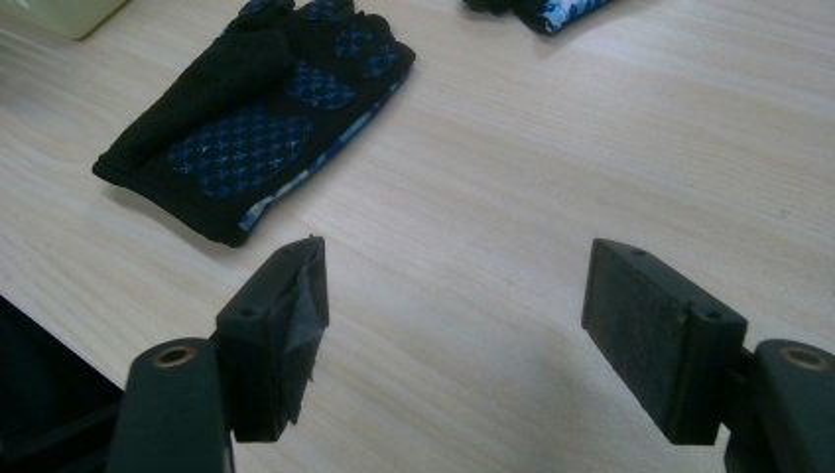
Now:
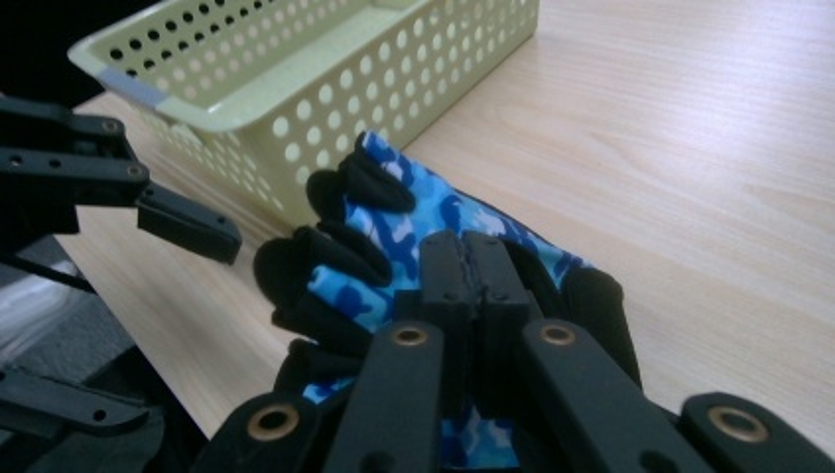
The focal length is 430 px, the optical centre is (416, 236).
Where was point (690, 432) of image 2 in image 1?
on the gripper
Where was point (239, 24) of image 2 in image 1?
out of view
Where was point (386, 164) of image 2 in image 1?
moved
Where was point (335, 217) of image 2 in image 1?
moved
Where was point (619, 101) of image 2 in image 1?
out of view
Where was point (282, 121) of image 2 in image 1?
out of view
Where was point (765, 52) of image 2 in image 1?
out of view
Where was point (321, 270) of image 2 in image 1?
moved
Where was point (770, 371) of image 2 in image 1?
[541, 102]
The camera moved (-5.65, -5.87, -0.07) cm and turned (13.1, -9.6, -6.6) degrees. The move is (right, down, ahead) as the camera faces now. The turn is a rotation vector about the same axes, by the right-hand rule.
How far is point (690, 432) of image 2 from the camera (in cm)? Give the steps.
In image 1: it moves with the camera, so can't triangulate
Depth ≈ 5.4 cm
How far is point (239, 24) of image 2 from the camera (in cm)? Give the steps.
In image 1: out of view, so can't triangulate
Depth ≈ 36.1 cm
